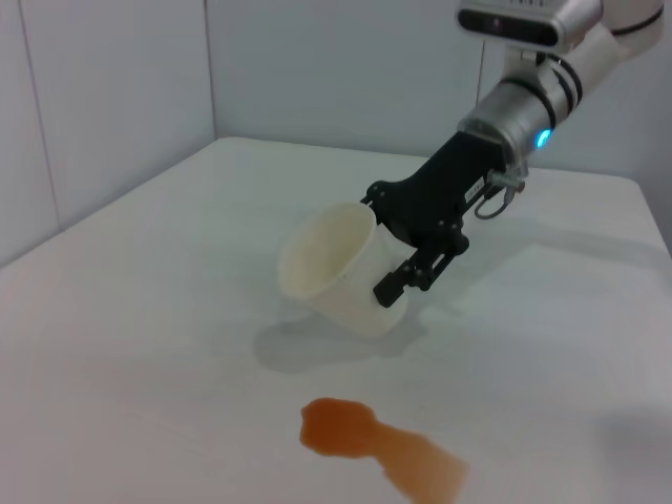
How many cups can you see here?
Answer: Just one.
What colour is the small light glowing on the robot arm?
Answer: The small light on the arm is blue.
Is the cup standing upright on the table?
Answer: No, the cup is tilted in the robot's gripper.
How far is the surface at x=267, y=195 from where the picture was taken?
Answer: 0.758 m
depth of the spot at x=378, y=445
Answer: 0.389 m
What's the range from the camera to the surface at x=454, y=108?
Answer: 0.868 m
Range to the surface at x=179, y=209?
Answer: 0.711 m
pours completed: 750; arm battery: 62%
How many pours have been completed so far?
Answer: 750 pours.
